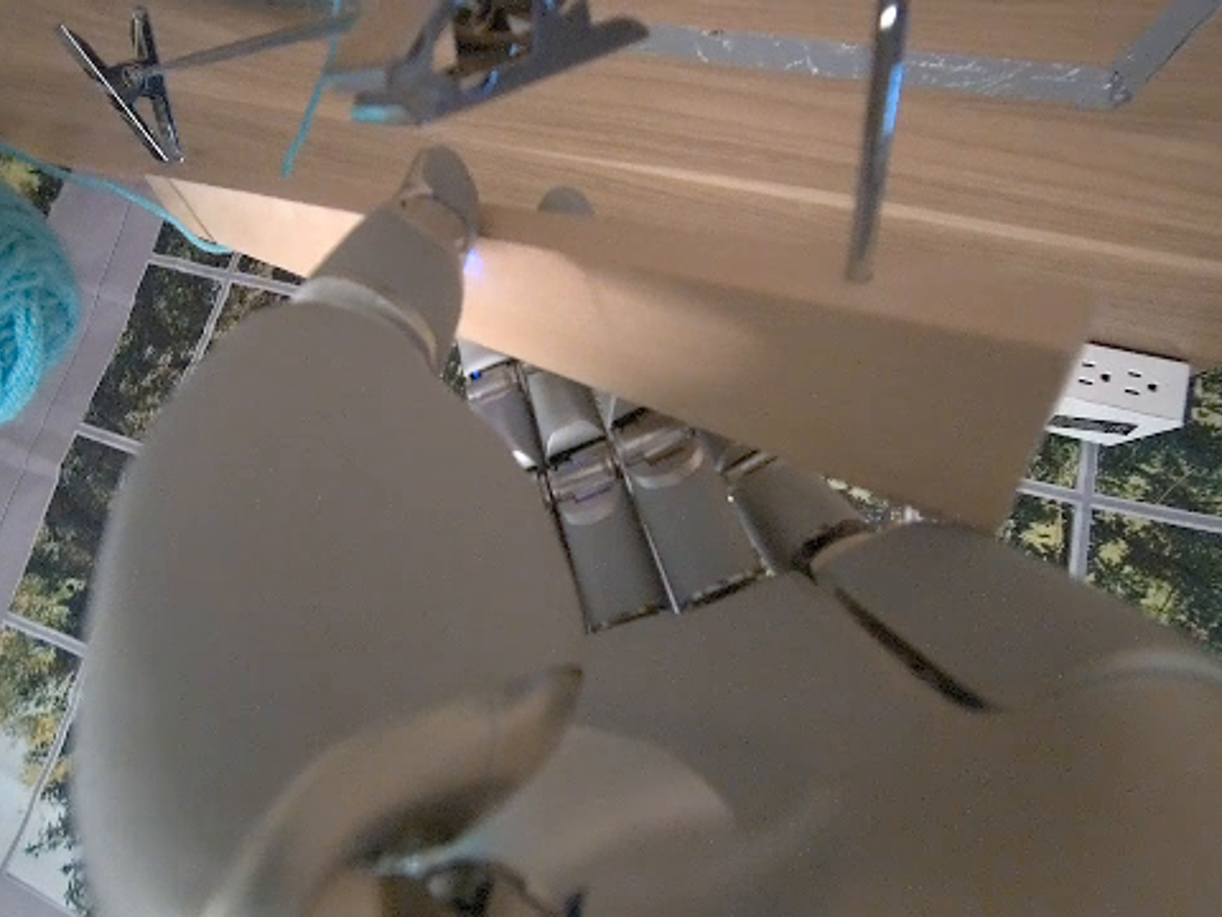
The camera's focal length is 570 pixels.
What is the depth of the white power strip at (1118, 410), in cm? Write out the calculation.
Physical size ≈ 6.8 cm
Opposite edges: (1112, 443), (1130, 353)
Size in the image = √((1130 − 1112)² + (443 − 353)²) = 92 px
Depth = focal length × physical size ÷ size in the image = 570 × 6.8 ÷ 92 = 42.1 cm
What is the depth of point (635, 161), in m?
0.398
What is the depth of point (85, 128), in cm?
59.2
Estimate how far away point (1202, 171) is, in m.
0.285
